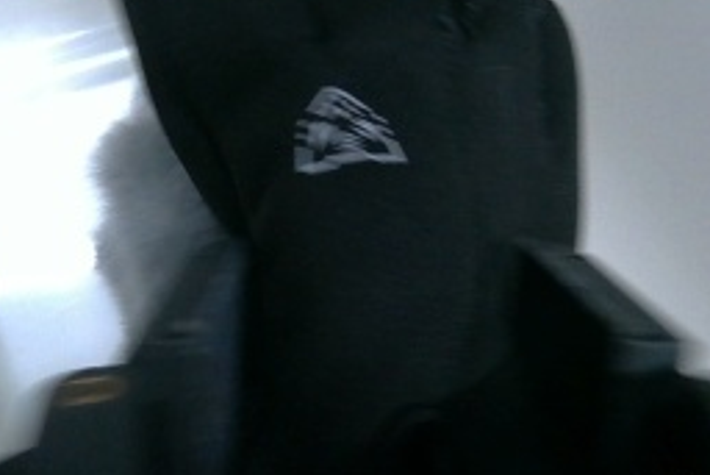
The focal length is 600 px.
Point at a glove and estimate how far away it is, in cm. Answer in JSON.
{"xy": [367, 276], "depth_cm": 9.4}
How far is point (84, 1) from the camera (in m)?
0.211
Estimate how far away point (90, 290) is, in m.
0.188
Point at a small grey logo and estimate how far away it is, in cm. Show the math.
Pixel: (348, 131)
Opposite edges: (295, 133), (388, 123)
Size in the image = sqrt((388 - 295)^2 + (133 - 123)^2) = 94 px
True size: about 1.7 cm
Distance = focal length * true size / size in the image = 600 * 1.7 / 94 = 10.9 cm
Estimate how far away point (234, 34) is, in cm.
11.1
